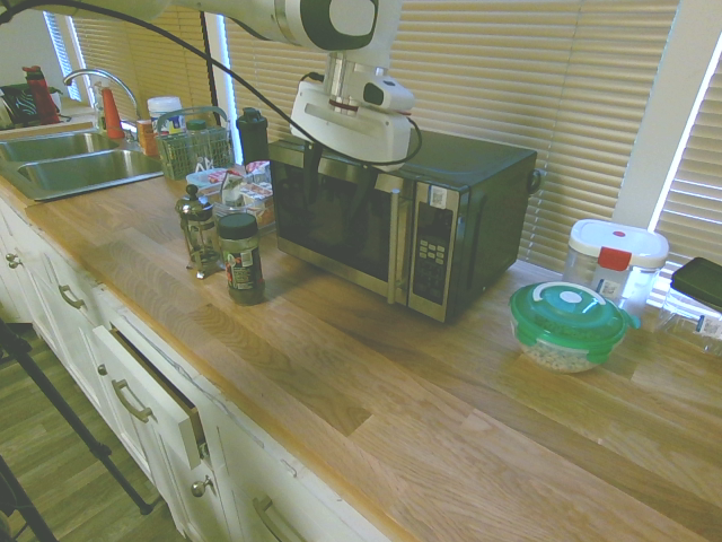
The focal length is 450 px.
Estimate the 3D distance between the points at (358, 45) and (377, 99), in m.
0.065
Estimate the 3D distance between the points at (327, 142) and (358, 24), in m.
0.176
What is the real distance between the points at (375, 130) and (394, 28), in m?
0.124
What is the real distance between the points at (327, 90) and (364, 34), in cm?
9.6
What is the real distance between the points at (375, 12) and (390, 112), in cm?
11.3
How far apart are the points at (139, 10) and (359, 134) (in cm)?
30.1
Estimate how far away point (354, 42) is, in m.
0.524
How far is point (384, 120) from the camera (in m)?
0.575
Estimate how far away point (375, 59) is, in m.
0.571
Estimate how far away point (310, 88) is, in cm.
64.9
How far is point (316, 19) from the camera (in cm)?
48.2
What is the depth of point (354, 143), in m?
0.623
